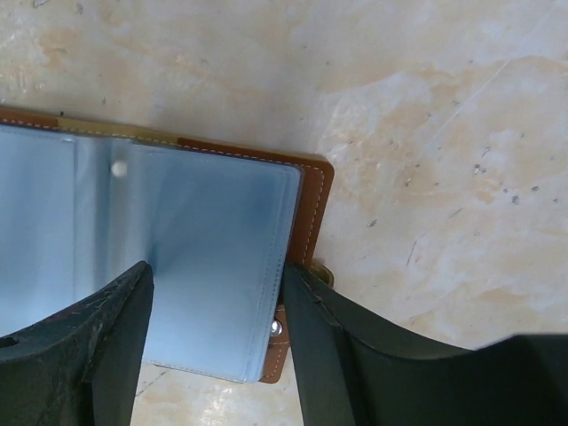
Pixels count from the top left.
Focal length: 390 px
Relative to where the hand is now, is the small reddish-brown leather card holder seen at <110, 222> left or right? Left.
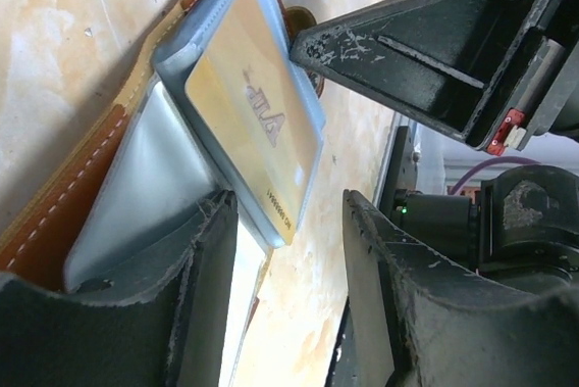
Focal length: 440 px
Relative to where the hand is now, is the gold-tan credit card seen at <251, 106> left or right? Left.
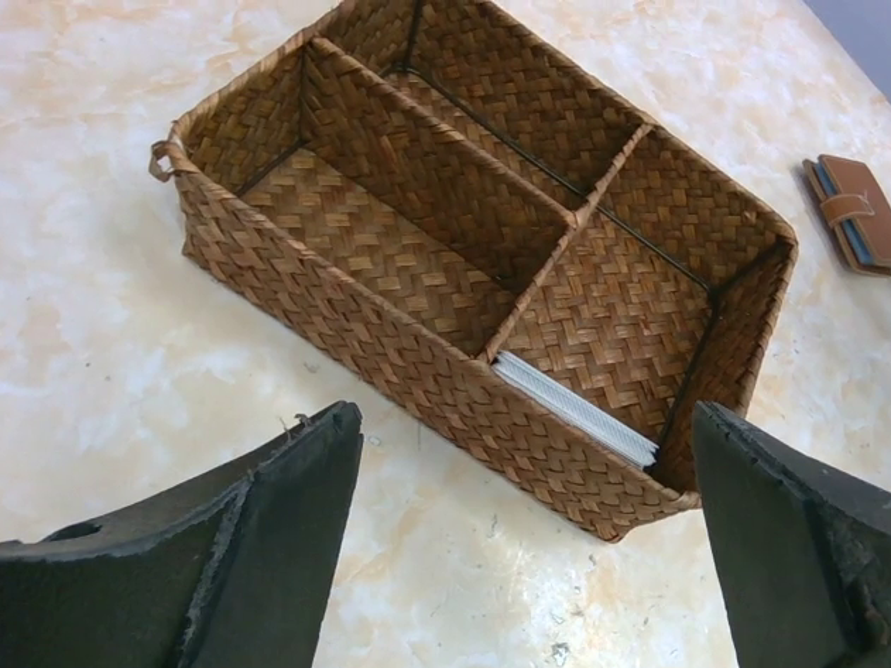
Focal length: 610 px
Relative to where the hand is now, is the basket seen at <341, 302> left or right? Left.
